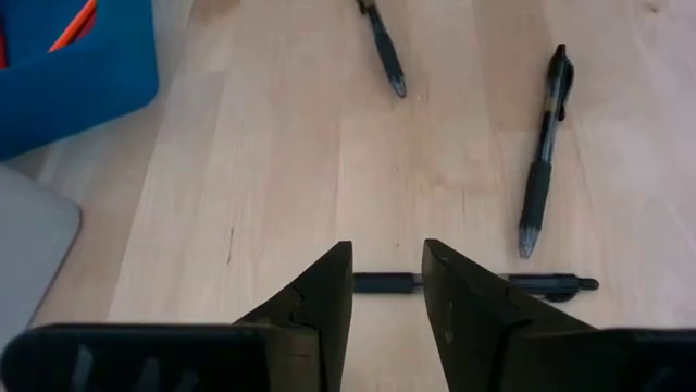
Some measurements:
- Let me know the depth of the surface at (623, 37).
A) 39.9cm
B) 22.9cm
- B)
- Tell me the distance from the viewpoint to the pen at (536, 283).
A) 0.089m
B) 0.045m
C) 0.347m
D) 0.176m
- D)
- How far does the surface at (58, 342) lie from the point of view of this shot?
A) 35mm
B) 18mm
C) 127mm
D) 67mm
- A)
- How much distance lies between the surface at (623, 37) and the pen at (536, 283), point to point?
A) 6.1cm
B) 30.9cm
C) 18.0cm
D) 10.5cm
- C)
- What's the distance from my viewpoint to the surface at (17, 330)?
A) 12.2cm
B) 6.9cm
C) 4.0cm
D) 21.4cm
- D)
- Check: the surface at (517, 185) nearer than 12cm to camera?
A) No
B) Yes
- A)
